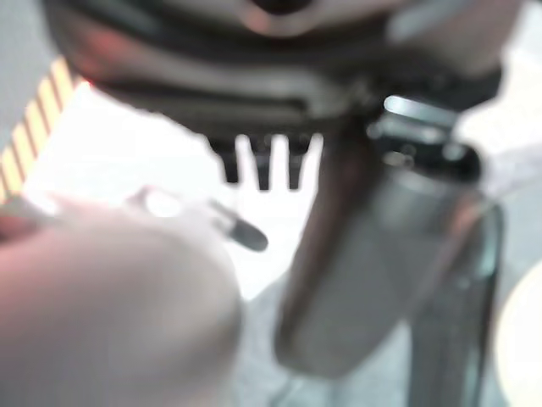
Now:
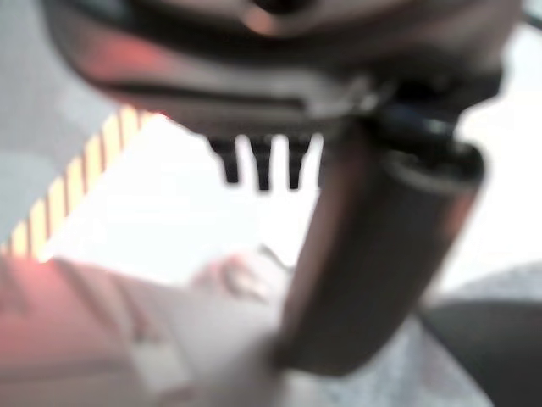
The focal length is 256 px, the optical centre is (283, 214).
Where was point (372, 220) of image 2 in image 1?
on the gripper
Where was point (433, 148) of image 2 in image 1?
on the gripper
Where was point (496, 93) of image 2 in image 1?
on the gripper
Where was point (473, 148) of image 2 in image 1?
on the gripper
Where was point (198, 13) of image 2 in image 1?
on the gripper
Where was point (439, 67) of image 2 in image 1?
on the gripper
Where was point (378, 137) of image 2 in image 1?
on the gripper
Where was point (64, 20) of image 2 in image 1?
on the gripper
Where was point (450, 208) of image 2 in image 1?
on the gripper
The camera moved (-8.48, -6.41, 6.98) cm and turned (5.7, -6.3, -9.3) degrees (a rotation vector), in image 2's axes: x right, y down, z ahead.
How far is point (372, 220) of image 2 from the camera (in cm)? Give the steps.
Same point in image 1: it moves with the camera, so can't triangulate
Depth by eye: about 5.5 cm
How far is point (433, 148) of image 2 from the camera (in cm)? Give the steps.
Same point in image 1: it moves with the camera, so can't triangulate
Depth by eye: about 4.9 cm
